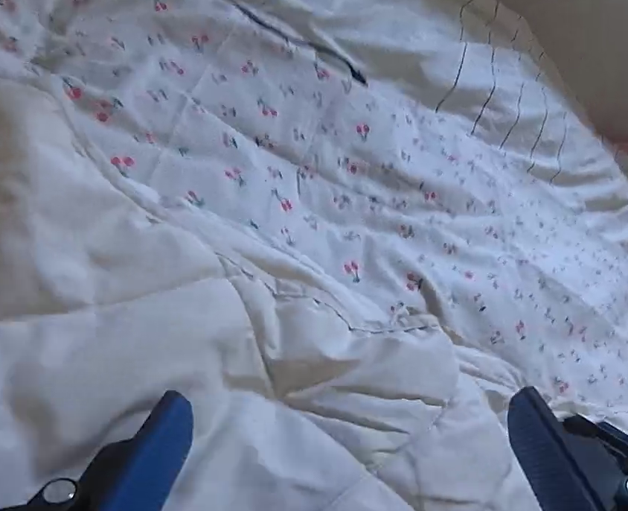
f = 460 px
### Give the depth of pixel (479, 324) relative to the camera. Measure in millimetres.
It's roughly 316 mm from the lens.

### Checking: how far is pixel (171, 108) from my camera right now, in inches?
I'd say 11.1 in.

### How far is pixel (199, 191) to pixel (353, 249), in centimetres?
Just about 11.1 cm.

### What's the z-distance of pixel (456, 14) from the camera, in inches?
It's 25.5 in away.

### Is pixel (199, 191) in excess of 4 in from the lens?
Yes

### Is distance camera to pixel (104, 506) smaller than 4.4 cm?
No

